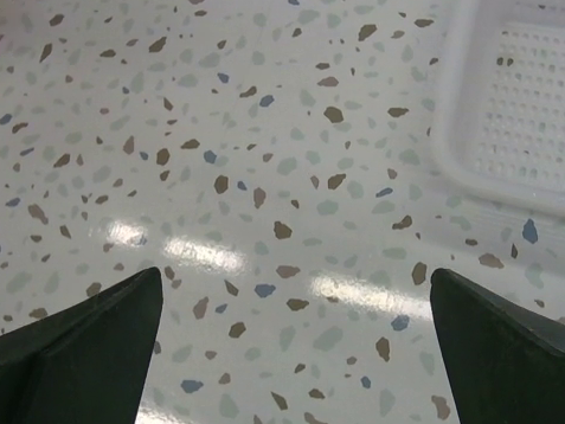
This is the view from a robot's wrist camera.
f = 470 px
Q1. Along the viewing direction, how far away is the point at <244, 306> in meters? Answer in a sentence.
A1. Along the camera's viewing axis, the point at <244, 306> is 0.415 m out.

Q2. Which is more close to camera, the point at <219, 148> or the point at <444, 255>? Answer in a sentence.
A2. Measured from the camera, the closer of the point at <219, 148> and the point at <444, 255> is the point at <444, 255>.

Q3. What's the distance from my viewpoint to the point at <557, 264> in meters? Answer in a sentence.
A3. The distance between the lens and the point at <557, 264> is 0.382 m.

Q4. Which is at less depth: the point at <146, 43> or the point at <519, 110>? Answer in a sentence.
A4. Looking at the point at <146, 43> and the point at <519, 110>, what sits nearer the lens is the point at <519, 110>.

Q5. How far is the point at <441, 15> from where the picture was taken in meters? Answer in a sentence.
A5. Along the camera's viewing axis, the point at <441, 15> is 0.478 m out.

